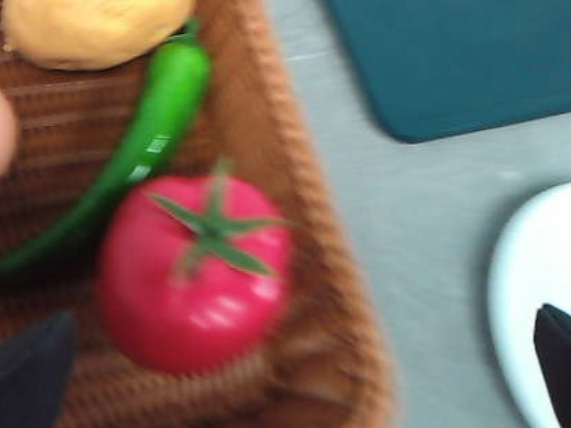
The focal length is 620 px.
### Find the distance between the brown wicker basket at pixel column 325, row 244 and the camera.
271 millimeters

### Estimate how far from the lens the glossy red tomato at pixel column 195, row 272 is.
235 millimeters

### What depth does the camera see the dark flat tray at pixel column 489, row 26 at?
425 millimeters

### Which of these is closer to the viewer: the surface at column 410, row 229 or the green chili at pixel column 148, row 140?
the green chili at pixel column 148, row 140

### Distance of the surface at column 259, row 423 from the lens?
272 millimeters

